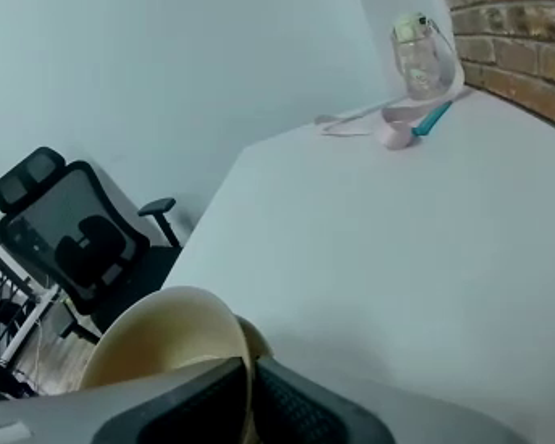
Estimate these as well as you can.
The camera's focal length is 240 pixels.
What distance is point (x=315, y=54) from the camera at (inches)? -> 24.9 inches, roughly.
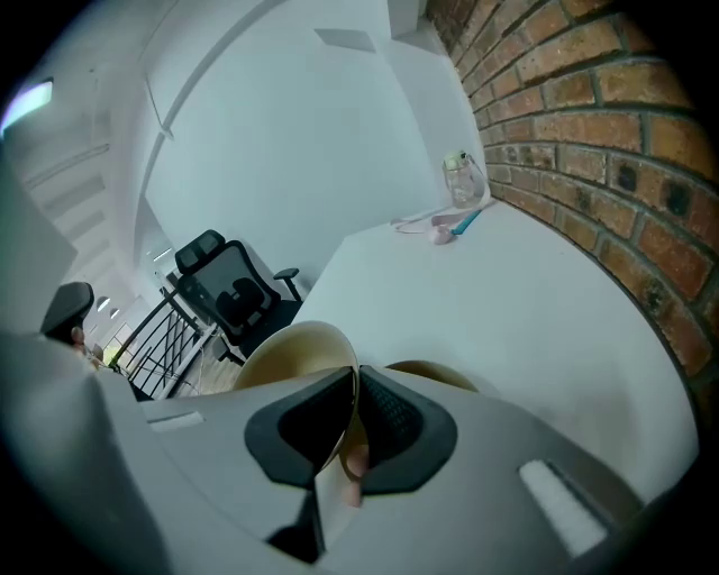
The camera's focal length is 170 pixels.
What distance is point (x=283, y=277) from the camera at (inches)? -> 38.7 inches, roughly.
